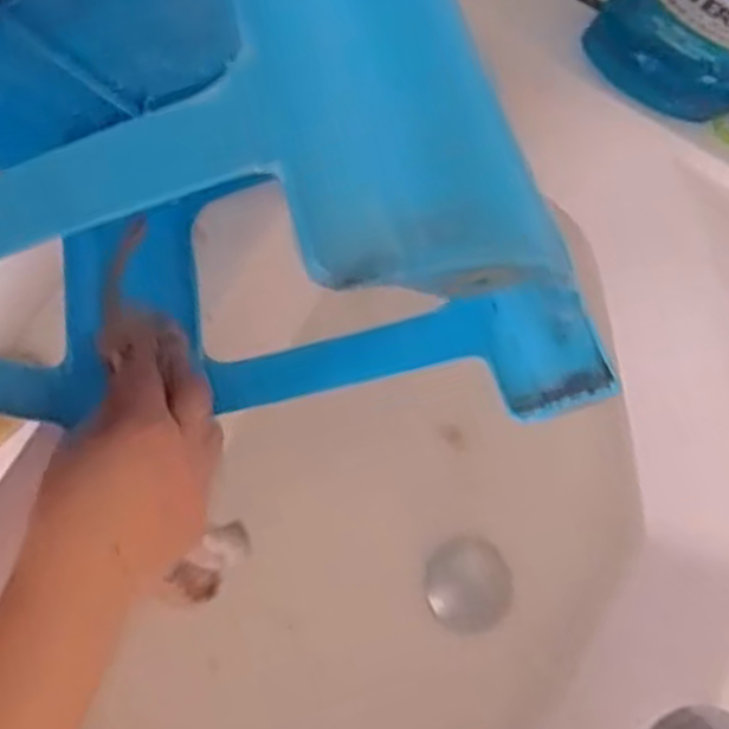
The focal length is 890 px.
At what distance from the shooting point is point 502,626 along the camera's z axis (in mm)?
649

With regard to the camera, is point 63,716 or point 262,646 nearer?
point 63,716

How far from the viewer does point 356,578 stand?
67.4cm

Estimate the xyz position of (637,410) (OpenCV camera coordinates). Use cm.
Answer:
(17.9, 2.7, 64.0)

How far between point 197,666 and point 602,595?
0.284 meters

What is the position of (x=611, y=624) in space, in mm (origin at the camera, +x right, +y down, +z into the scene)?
(152, 162, 621)

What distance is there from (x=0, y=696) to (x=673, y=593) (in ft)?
1.395

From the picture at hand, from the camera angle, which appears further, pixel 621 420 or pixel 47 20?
pixel 621 420

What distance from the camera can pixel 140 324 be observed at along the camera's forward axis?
478 mm

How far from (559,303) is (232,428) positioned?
322 millimetres

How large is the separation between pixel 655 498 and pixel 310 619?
0.827 ft

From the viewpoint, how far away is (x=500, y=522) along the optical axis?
0.664m

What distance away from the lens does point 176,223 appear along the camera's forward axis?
1.644ft

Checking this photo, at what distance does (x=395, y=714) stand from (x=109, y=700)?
0.650ft

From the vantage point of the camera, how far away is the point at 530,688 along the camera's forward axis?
62.4 cm

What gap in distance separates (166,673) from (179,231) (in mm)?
333

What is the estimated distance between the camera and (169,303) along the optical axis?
496mm

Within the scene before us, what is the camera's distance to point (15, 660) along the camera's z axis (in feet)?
1.185

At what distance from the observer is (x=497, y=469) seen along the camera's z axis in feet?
2.182

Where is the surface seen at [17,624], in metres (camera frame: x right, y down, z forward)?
(-0.146, 0.107, 0.368)

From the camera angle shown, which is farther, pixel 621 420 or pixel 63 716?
pixel 621 420
